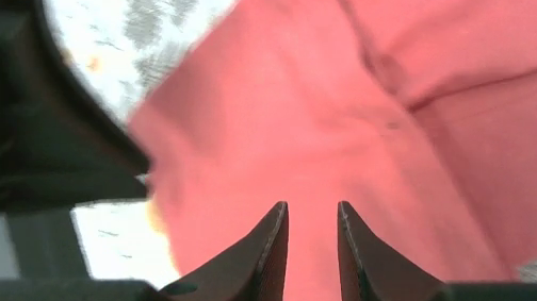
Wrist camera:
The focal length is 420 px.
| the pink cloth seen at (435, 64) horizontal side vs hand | right |
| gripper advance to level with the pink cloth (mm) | 110 |
